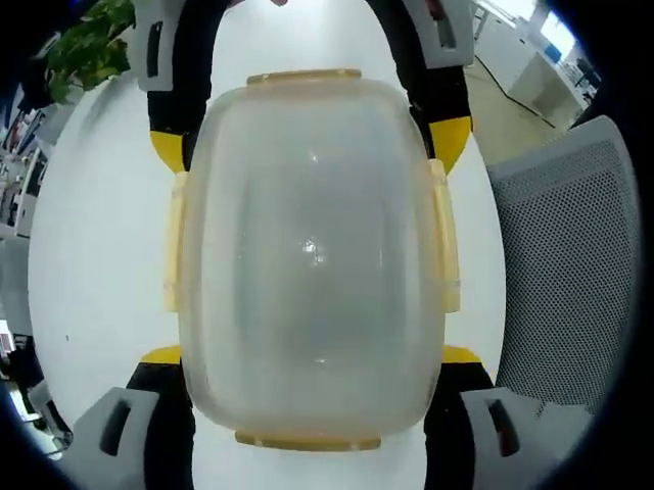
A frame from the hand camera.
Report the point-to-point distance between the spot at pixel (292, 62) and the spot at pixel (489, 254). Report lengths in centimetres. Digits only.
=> 28.2
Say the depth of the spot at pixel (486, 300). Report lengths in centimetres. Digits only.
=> 13.5
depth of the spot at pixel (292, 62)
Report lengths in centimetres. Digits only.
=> 18.0
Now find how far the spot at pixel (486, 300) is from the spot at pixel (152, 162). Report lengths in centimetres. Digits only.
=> 34.5
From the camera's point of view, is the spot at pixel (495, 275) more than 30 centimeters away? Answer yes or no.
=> No
